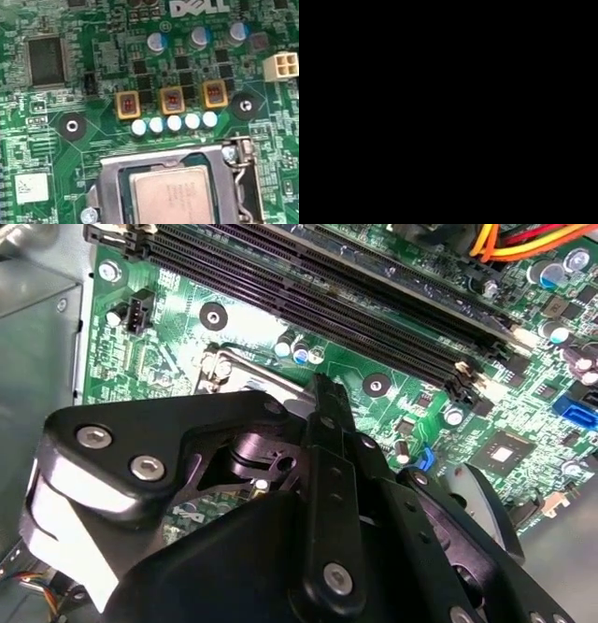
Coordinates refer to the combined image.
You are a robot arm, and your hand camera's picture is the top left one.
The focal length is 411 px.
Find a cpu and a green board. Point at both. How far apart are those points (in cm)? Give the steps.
Cpu: pixel (174, 206), depth ≈ 16.6 cm
Green board: pixel (87, 29), depth ≈ 17.9 cm
Difference in the image plane ≈ 8.3 cm
Depth difference = 17.9 - 16.6 = 1.3 cm
Straight-line distance = √(difference in the image plane² + depth difference²) = √(8.3² + 1.3²) = 8.4 cm
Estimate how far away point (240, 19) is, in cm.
18.2
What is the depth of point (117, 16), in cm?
18.0
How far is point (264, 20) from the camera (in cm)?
18.2
